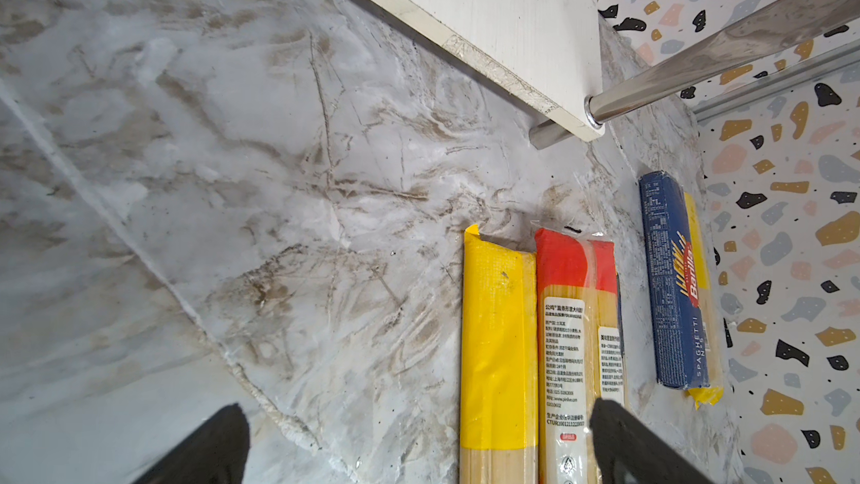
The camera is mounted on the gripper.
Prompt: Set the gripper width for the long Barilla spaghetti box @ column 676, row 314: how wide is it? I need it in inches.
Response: 2.4 inches

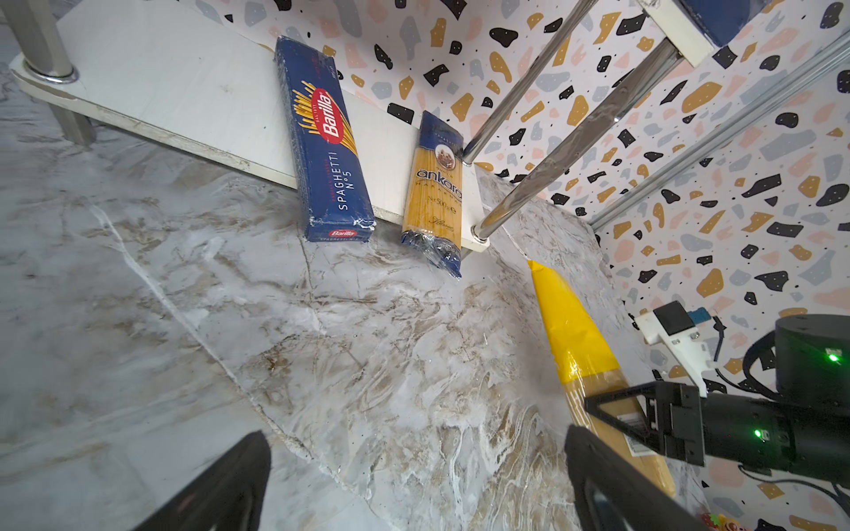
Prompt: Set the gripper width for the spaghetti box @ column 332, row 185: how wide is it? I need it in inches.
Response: 2.6 inches

